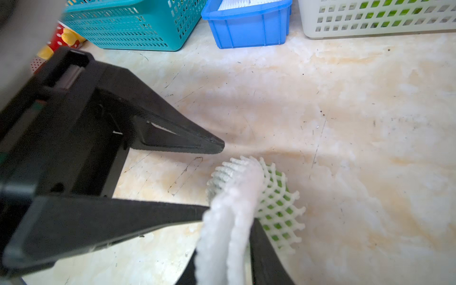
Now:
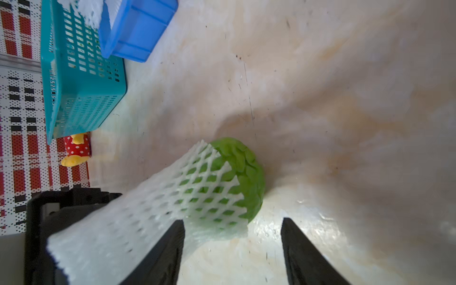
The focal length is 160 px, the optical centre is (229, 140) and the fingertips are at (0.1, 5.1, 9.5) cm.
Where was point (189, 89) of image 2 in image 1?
[257, 99]
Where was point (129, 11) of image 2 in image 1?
[257, 14]
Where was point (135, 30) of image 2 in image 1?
[243, 26]
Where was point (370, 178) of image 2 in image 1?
[402, 268]
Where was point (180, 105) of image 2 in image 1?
[239, 104]
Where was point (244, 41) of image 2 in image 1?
[333, 107]
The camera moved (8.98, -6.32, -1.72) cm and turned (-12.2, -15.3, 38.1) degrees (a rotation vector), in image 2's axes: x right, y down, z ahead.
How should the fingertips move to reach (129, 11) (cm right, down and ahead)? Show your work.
Same point in image 1: (257, 14)
Lens distortion: small
Without the rotation = (257, 14) rotated by (12.2, 15.3, -38.1) degrees = (191, -56)
Disparity in y = -56 - 11 = -67 px
Pixels from centre = -56 - 140 = -196 px
Depth = (focal length · move down - pixels from centre · move ahead) / disparity = (160 · (-6.32) - (-196) · (-1.72)) / (-67) = (-1011.2 - 337.12) / (-67) = -1348.32 / (-67) = 20.1 cm
Right of the camera ≈ -12.7 cm
Down from the camera ≈ -15.1 cm
Offset = (right, down, depth) - fingertips = (-12.7, -15.1, 20.1) - (0.1, 5.1, 9.5) = (-12.8, -20.2, 10.6) cm
Between the fingers? no
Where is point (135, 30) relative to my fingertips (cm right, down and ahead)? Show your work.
Same point in image 1: (243, 26)
Lens distortion: small
Without the rotation = (243, 26) rotated by (12.2, 15.3, -38.1) degrees = (189, -27)
Disparity in y = -27 - 30 = -57 px
Pixels from centre = -27 - 140 = -167 px
Depth = (focal length · move down - pixels from centre · move ahead) / disparity = (160 · (-6.32) - (-167) · (-1.72)) / (-57) = (-1011.2 - 287.24) / (-57) = -1298.44 / (-57) = 22.8 cm
Right of the camera ≈ -13.5 cm
Down from the camera ≈ -14.6 cm
Offset = (right, down, depth) - fingertips = (-13.5, -14.6, 22.8) - (0.1, 5.1, 9.5) = (-13.6, -19.7, 13.3) cm
Between the fingers? no
